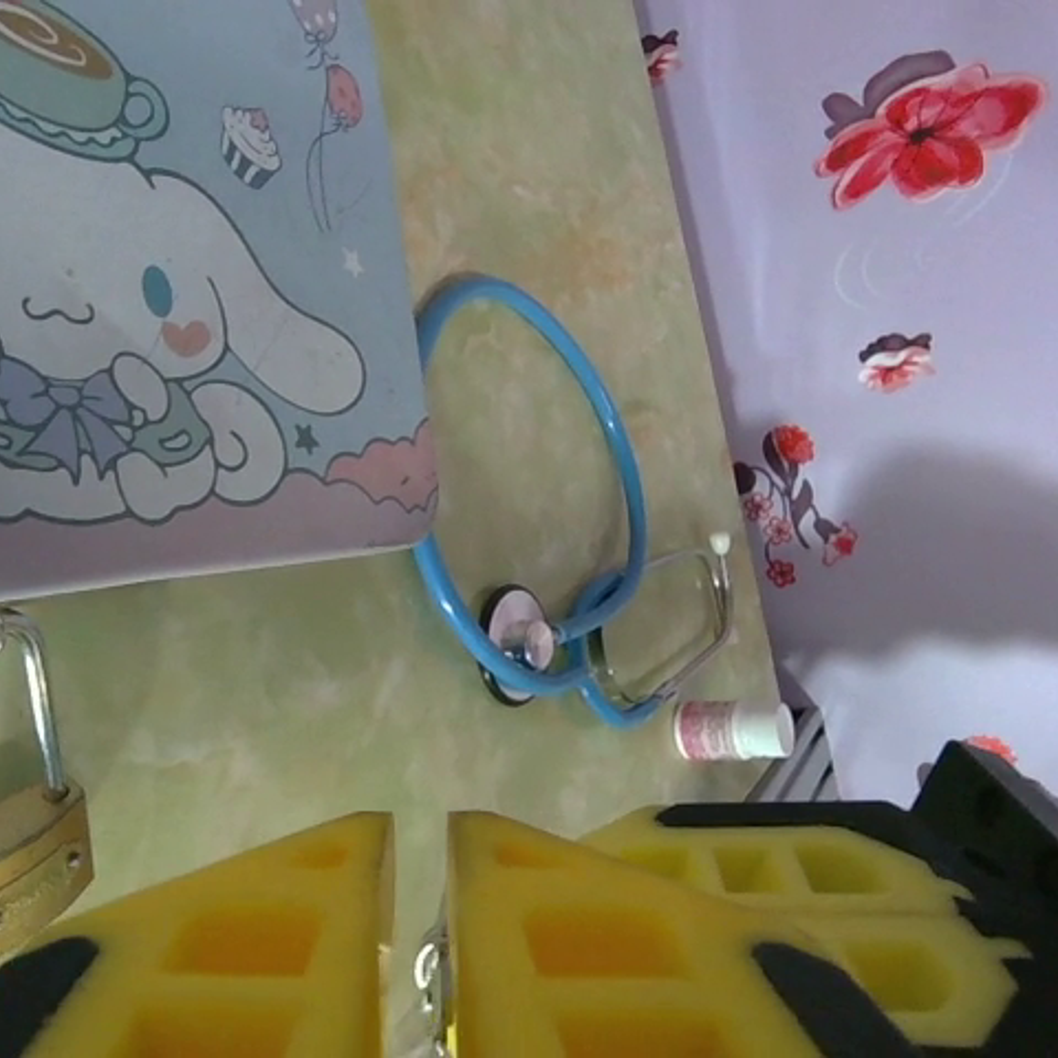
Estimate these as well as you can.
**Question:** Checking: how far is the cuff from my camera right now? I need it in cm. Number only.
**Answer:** Cuff not visible.

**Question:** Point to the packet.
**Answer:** Not in view.

**Question:** Point to the blue-tubed stethoscope, then give the depth in cm.
**Answer:** (633,499), 42.1 centimeters

**Question:** Locate the small bottle with one point.
**Answer:** (730,724)

